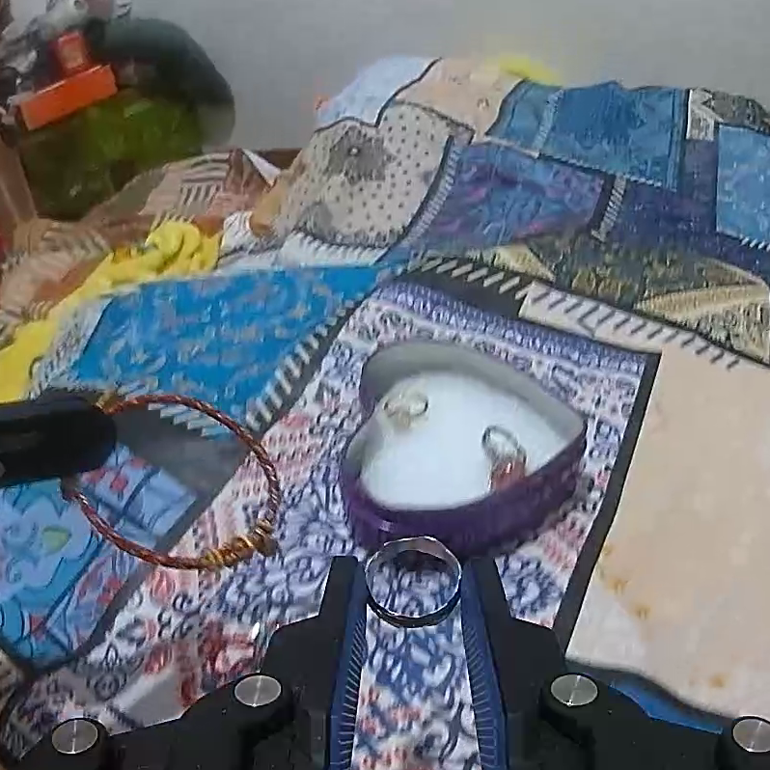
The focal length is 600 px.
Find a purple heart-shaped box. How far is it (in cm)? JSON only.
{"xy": [506, 513], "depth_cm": 21.9}
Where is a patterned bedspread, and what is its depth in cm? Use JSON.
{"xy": [768, 539], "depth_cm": 22.2}
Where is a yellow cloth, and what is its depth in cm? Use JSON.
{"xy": [178, 247], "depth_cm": 70.8}
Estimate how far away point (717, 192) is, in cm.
61.0
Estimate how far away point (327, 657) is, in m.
0.088
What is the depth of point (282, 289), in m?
0.393
